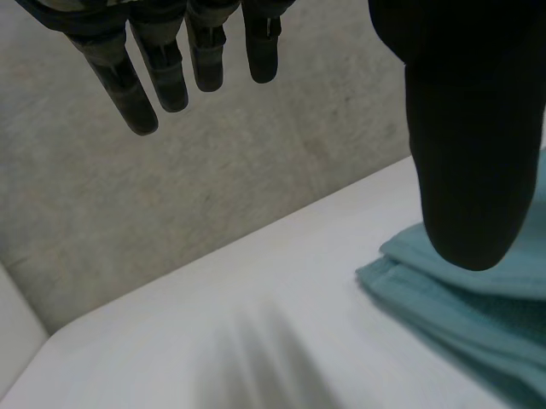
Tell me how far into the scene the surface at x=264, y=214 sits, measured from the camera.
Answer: The depth of the surface at x=264, y=214 is 67.4 centimetres.
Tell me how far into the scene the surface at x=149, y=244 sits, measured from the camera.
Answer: The depth of the surface at x=149, y=244 is 62.1 centimetres.
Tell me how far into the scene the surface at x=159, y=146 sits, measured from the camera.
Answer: The depth of the surface at x=159, y=146 is 60.4 centimetres.
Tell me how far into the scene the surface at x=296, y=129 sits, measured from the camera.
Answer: The depth of the surface at x=296, y=129 is 66.9 centimetres.
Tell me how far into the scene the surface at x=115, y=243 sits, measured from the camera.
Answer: The depth of the surface at x=115, y=243 is 60.5 centimetres.
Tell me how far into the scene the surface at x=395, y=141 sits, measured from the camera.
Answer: The depth of the surface at x=395, y=141 is 73.2 centimetres.
